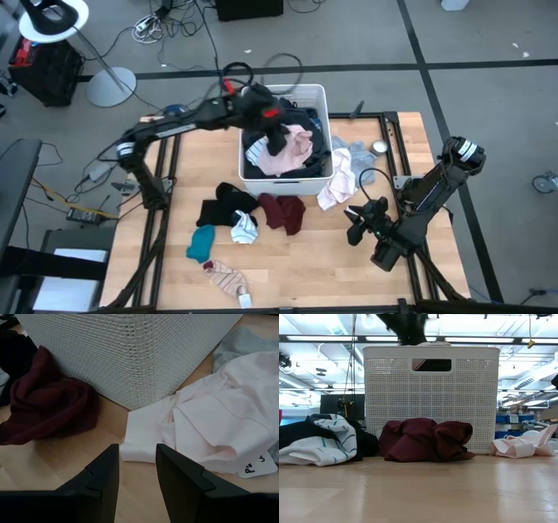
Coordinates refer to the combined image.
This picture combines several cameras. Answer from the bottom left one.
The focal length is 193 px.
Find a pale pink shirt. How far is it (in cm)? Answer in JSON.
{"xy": [224, 416], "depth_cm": 21.1}
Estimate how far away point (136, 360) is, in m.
0.194
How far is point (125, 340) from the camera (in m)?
0.181
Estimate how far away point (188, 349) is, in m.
0.252
